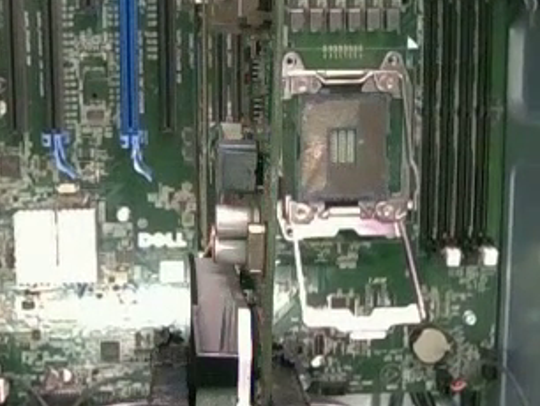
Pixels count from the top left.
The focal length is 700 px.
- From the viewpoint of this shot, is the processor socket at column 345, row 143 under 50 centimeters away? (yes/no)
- yes
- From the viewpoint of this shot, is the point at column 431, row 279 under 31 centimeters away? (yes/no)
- no
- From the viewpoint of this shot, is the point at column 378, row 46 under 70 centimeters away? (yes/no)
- yes
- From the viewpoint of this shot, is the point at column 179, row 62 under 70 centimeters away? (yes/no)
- yes
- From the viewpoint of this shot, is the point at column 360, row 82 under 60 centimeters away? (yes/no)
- yes
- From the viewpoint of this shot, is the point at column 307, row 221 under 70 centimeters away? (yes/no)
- yes
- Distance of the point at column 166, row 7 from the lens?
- 36 centimeters
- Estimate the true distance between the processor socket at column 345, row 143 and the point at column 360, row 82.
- 3 centimeters
